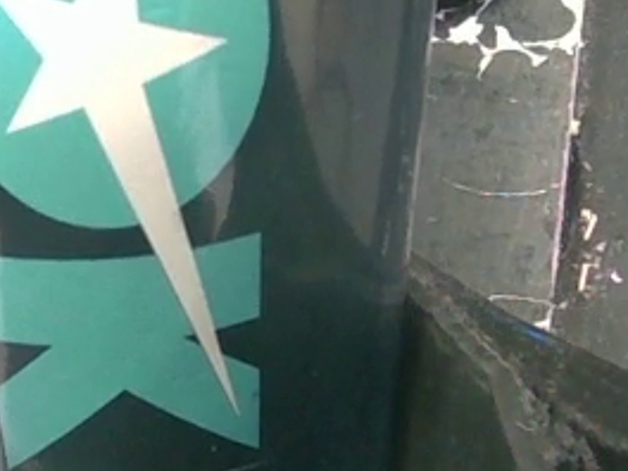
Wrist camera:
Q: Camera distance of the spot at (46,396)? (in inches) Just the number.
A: 3.5
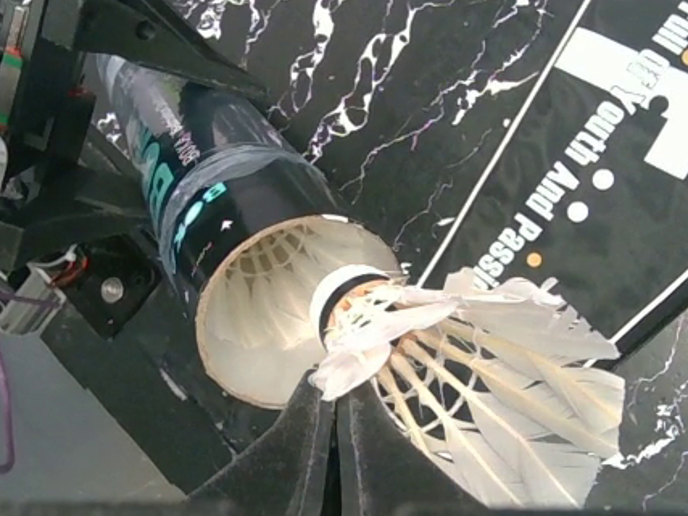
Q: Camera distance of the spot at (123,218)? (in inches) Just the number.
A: 12.7
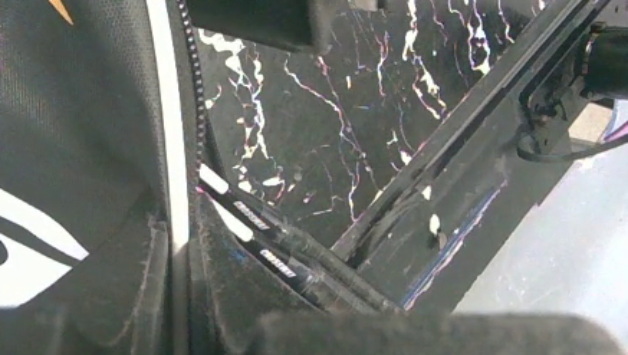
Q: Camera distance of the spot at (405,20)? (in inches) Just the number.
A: 17.0
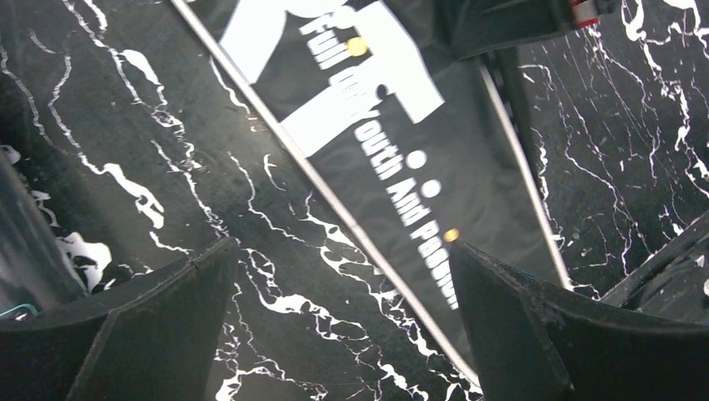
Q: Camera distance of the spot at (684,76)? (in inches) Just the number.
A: 11.7
